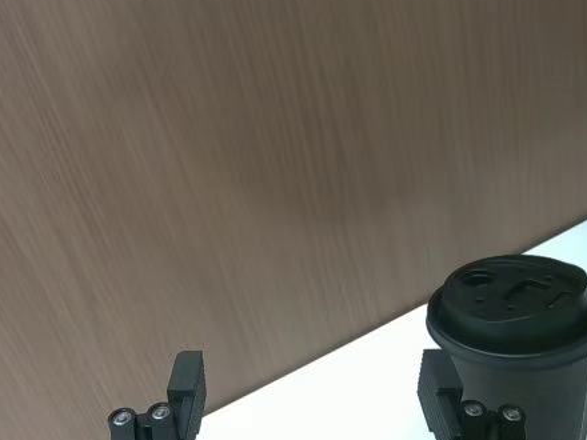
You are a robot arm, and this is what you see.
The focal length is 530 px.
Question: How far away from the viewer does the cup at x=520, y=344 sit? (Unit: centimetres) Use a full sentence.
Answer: From the lens, the cup at x=520, y=344 is about 24.3 centimetres away.

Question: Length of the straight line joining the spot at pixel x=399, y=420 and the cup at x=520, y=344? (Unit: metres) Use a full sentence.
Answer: The actual distance between the spot at pixel x=399, y=420 and the cup at x=520, y=344 is close to 0.147 metres.

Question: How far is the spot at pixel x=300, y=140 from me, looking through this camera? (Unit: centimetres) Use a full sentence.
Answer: Looking through the camera, the spot at pixel x=300, y=140 is about 39.2 centimetres away.

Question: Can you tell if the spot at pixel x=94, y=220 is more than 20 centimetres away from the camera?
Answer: Yep

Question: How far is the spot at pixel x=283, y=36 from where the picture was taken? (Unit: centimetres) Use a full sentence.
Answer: Seen from the camera, the spot at pixel x=283, y=36 lies at a depth of 36.8 centimetres.

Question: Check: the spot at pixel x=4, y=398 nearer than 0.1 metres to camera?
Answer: Nope

